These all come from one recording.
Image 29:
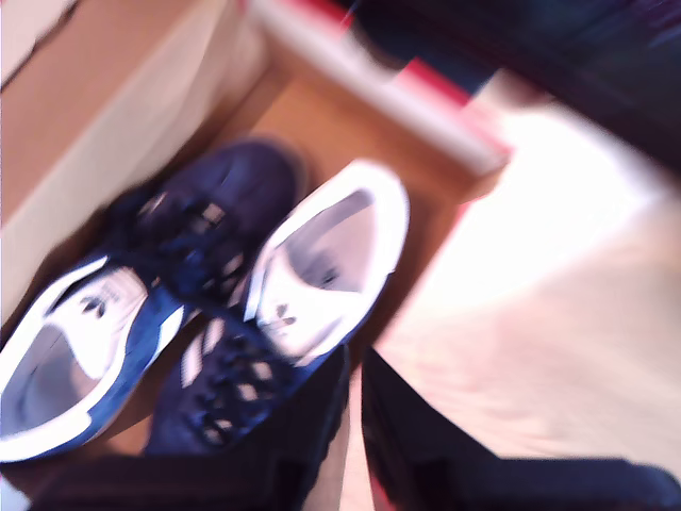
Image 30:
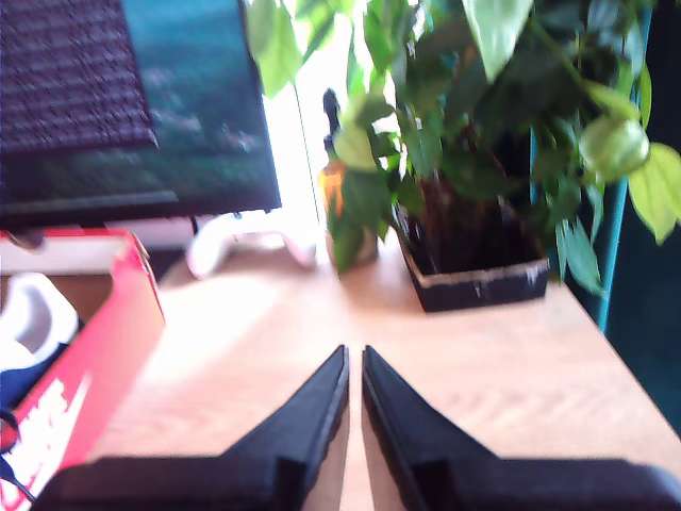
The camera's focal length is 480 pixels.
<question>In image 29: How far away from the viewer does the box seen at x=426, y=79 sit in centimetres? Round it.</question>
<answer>29 centimetres</answer>
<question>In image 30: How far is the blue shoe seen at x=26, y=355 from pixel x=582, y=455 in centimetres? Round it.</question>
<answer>38 centimetres</answer>
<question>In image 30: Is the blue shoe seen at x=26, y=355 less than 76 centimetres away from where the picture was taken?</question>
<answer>yes</answer>
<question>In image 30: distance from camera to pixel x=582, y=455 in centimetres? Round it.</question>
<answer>32 centimetres</answer>
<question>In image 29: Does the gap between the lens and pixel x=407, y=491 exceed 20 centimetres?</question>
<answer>no</answer>
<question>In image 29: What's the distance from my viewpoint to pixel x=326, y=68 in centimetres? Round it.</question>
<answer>34 centimetres</answer>
